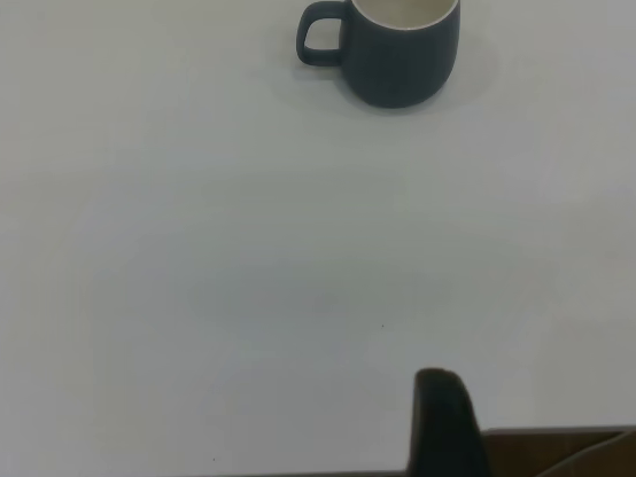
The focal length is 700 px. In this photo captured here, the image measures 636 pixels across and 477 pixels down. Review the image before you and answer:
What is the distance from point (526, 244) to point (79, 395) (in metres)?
0.330

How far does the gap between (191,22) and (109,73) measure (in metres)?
0.085

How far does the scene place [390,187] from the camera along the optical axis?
54.0cm

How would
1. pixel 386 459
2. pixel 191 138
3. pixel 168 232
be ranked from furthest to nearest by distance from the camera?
1. pixel 191 138
2. pixel 168 232
3. pixel 386 459

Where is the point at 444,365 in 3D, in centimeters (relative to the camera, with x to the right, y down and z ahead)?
(8.6, 8.6, 47.5)

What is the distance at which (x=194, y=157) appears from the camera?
0.553m

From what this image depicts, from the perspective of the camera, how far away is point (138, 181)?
1.781 ft

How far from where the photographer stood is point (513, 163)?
549 millimetres

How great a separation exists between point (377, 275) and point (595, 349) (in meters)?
0.156

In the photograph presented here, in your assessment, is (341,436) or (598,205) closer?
(341,436)

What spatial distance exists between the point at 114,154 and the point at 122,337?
0.503ft

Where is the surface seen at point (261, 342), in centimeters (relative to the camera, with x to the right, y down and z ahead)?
(-3.9, 7.2, 48.3)

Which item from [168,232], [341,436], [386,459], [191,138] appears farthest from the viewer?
[191,138]

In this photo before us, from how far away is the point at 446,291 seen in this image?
0.500m

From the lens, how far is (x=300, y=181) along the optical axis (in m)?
0.543

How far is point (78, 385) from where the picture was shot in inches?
18.51

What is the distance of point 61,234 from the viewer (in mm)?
523

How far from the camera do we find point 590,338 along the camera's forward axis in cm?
48.4

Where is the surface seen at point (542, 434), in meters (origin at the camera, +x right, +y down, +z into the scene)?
(0.148, 0.130, 0.464)

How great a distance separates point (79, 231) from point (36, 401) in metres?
0.128

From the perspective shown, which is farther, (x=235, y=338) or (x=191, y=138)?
(x=191, y=138)

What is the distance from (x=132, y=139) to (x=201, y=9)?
14.4 centimetres

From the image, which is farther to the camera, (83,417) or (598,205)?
(598,205)
